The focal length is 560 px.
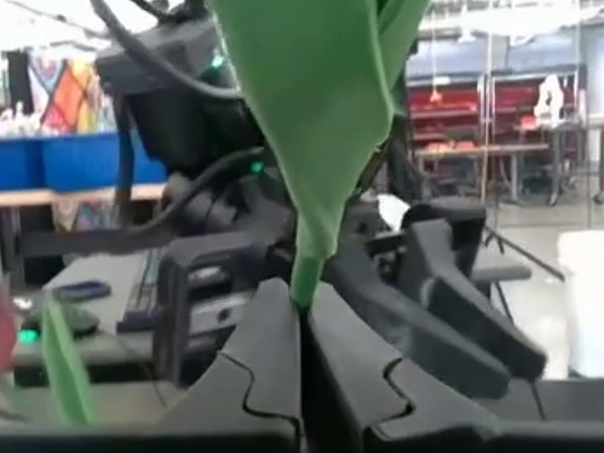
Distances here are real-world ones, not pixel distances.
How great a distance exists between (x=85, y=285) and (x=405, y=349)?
0.875 meters

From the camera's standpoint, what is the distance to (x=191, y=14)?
0.268 m

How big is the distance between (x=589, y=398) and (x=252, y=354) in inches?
106.53

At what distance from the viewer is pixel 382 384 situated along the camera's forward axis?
6.8cm

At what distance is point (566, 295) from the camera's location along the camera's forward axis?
110.48 inches

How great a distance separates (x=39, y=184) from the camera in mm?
1953

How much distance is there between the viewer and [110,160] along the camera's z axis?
1.939 m

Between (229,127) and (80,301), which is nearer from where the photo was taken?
(229,127)

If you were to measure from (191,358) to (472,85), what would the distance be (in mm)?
5174

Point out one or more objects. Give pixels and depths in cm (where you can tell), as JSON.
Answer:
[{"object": "leaf begins", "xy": [297, 285], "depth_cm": 10.0}, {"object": "broad leaf", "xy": [323, 56]}]

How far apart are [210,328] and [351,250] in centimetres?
6.0

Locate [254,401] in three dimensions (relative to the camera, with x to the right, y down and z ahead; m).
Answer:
(-0.005, 0.019, 0.062)

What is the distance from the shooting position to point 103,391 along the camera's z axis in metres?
0.747

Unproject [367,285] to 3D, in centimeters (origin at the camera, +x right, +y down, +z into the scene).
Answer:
(2.3, 2.2, 21.0)

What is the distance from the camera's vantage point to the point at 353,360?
2.94 inches

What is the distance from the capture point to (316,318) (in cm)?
8.9

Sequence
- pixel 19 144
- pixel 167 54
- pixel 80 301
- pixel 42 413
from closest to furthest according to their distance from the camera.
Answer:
pixel 167 54
pixel 42 413
pixel 80 301
pixel 19 144

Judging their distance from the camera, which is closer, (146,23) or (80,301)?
(146,23)
